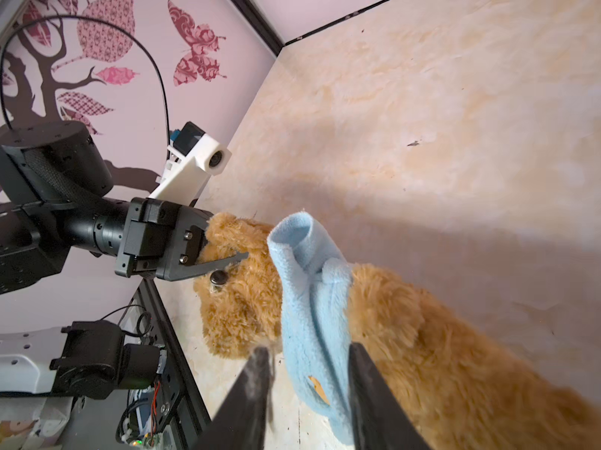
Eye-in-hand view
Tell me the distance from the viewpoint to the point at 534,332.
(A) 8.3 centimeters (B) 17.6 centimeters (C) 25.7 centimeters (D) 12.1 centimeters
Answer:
B
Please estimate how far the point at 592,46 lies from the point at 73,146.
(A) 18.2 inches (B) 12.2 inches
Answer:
A
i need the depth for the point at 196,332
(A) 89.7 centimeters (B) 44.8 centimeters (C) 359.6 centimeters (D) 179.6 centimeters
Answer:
B
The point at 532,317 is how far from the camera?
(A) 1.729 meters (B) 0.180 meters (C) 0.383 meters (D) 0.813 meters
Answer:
B
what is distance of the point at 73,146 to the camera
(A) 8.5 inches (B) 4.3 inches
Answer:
A
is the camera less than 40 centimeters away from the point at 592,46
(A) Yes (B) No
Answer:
A
